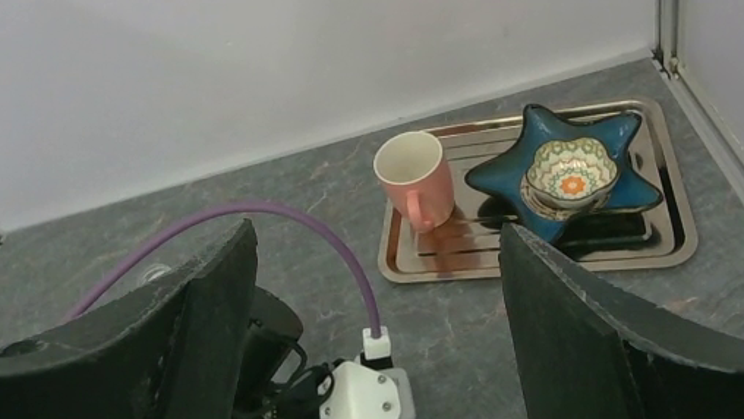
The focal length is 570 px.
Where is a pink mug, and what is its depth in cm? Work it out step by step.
Pixel: (410, 166)
Opposite edges: (395, 136), (444, 221)
Size in the image = sqrt((444 - 395)^2 + (221 - 136)^2) = 98 px
True size ≈ 11.8 cm
Depth = focal length * true size / size in the image = 570 * 11.8 / 98 = 68.6 cm
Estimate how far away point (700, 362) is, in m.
0.062
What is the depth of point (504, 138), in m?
0.777
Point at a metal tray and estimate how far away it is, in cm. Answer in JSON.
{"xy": [658, 236], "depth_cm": 60.0}
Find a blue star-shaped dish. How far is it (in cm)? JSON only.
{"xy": [498, 178], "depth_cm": 68.9}
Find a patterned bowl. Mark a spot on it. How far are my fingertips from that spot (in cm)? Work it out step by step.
Where the fingertips would meet: pixel (376, 237), depth ≈ 14.9 cm
Patterned bowl: pixel (573, 173), depth ≈ 66.3 cm
Forward = object depth - fingertip depth = 66.3 - 14.9 = 51.4 cm
Right of the fingertips ≈ 22.1 cm
Down from the fingertips ≈ -0.1 cm
Distance = sqrt(forward^2 + right^2 + down^2) = sqrt(51.4^2 + 22.1^2 + (-0.1)^2) = 55.9 cm
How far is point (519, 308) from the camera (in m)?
0.126
